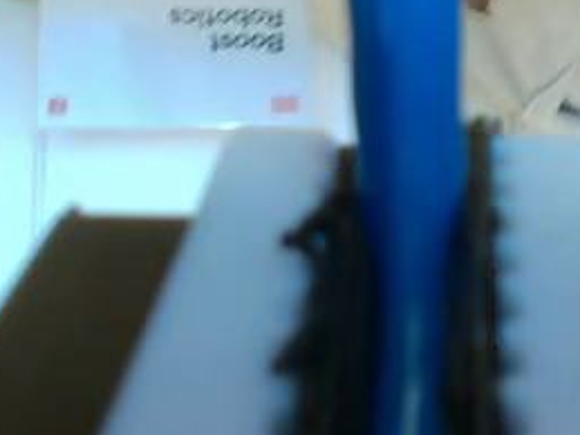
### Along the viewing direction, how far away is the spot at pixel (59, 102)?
~1.67 meters.

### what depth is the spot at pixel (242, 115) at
~1.66 meters.

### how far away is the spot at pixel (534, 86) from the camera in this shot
~1.62 meters.

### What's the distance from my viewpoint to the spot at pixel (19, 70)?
~1.73 meters.

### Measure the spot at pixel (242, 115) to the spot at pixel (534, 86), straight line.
~0.35 meters.

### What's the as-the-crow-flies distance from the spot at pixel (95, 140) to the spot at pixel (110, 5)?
~0.17 meters.

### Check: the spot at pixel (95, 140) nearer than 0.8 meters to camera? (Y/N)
N.

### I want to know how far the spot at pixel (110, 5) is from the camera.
~1.69 meters.

